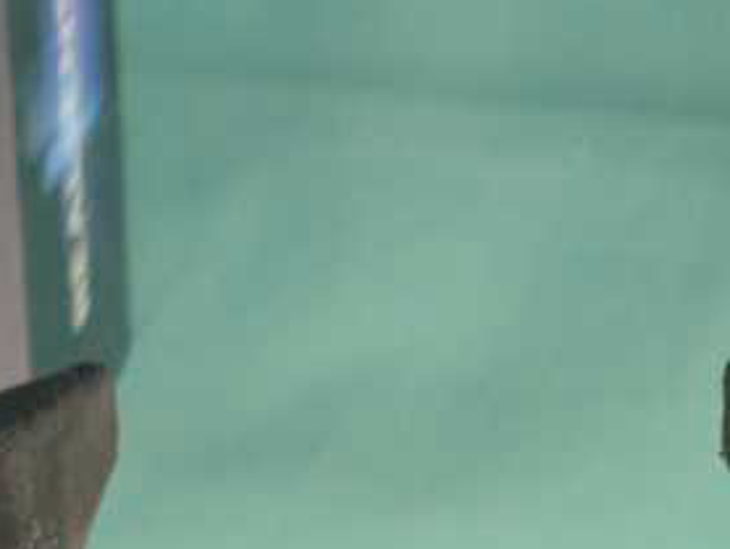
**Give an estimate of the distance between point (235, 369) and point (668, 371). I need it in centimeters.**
10.6 centimeters.

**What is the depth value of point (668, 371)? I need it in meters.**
0.412 meters.

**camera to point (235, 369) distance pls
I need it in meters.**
0.419 meters.

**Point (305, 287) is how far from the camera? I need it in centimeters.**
41.0 centimeters.

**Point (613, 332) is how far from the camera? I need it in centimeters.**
40.9 centimeters.

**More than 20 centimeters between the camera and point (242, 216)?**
Yep.

